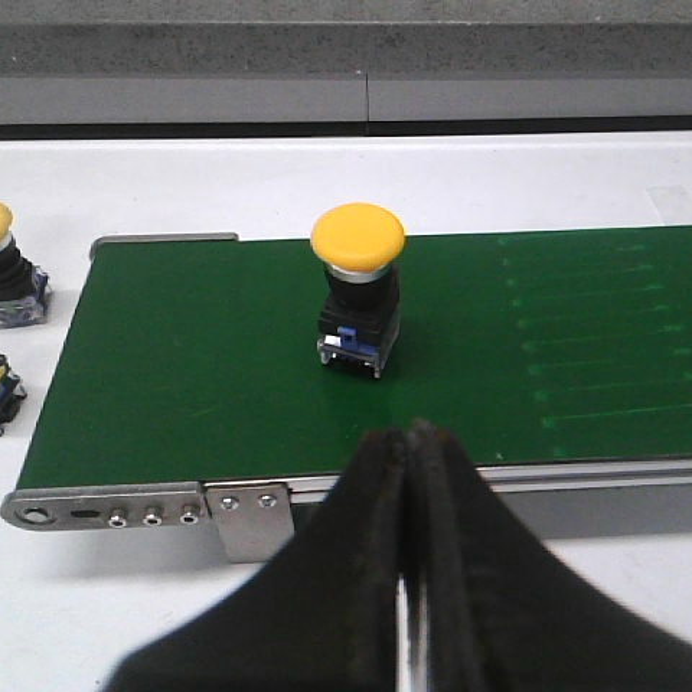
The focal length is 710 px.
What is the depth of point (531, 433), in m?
0.311
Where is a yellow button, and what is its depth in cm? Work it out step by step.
Location: (356, 237)
Edges: (312, 237), (404, 237)
Size in pixels = 404 - 312 = 92 px
Real size ≈ 3.8 cm
Depth = focal length · real size / size in pixels = 710 · 3.8 / 92 = 29.3 cm
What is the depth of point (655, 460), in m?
0.305
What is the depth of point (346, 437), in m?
0.308
